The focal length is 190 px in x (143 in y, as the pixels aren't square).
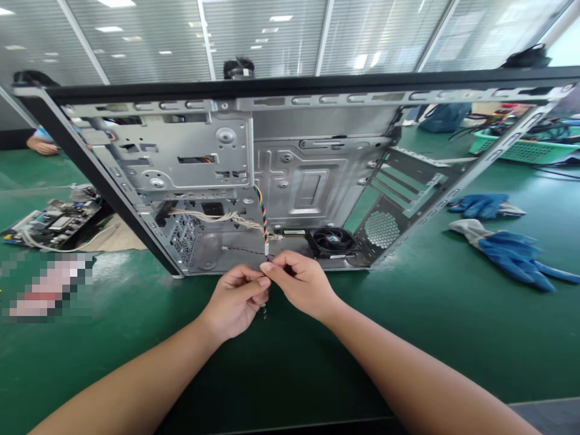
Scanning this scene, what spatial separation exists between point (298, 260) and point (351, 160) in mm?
256

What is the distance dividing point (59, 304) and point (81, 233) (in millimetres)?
248

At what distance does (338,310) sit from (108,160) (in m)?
0.326

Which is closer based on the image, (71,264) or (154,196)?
(154,196)

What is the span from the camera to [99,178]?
15.1 centimetres

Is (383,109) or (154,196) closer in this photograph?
(154,196)

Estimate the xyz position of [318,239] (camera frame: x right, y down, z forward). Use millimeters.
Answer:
(55, 62, 414)

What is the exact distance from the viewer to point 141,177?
0.556 ft

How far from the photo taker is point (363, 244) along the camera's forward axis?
0.454 meters

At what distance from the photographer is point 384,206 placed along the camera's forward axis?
0.386 metres

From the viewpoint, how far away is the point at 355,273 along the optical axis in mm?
420

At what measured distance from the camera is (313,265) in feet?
0.852

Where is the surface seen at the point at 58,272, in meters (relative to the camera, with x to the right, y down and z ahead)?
(-0.487, 0.155, 0.301)

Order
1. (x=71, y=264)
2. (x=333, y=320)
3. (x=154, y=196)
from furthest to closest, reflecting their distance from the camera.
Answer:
1. (x=71, y=264)
2. (x=333, y=320)
3. (x=154, y=196)

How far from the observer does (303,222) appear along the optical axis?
19.57 inches

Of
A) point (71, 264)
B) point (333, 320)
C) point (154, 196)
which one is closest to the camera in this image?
point (154, 196)

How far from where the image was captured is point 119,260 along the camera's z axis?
36.0 centimetres

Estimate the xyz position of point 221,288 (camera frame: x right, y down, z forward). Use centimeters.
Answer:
(-10.0, 13.9, 26.0)

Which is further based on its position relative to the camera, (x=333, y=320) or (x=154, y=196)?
(x=333, y=320)

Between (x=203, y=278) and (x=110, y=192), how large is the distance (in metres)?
0.272

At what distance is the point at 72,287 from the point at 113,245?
0.140 metres

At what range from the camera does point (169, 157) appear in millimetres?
161

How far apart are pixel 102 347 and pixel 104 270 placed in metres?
0.200
